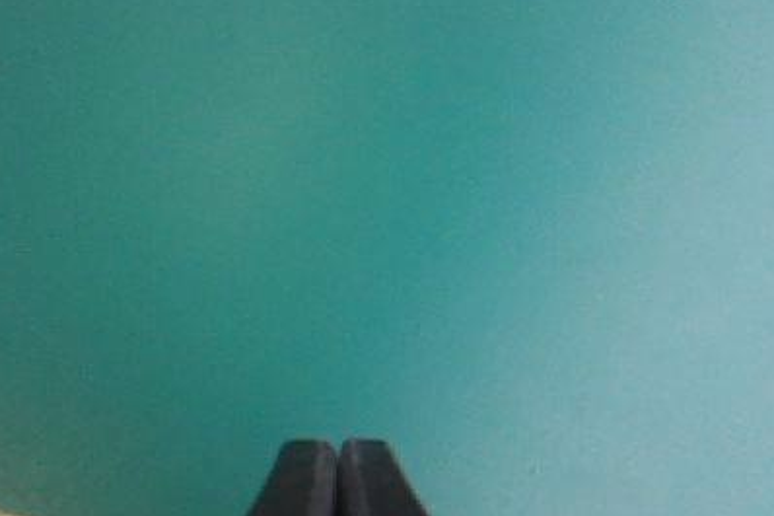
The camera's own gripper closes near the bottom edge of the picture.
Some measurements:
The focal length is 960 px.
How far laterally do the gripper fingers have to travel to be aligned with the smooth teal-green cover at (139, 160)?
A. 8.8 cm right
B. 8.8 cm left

B. 8.8 cm left

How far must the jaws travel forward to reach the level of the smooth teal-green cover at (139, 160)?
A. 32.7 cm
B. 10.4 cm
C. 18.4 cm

A. 32.7 cm

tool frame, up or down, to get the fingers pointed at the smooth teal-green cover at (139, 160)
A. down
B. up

A. down

